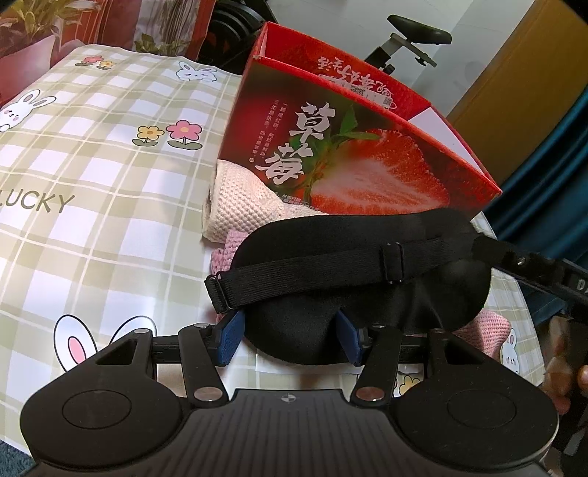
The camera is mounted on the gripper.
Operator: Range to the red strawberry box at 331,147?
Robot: I'd say 21.6 cm.
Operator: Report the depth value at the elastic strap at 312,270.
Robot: About 13.9 cm from the camera.
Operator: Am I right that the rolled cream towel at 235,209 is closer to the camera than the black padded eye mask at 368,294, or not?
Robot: no
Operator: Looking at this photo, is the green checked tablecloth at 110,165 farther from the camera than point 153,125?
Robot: no
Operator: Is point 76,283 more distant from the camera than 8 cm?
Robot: yes
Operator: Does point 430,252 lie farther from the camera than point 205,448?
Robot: yes
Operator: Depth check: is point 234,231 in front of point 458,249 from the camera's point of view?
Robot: no
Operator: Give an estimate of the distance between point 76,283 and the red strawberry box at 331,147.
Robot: About 22.3 cm.
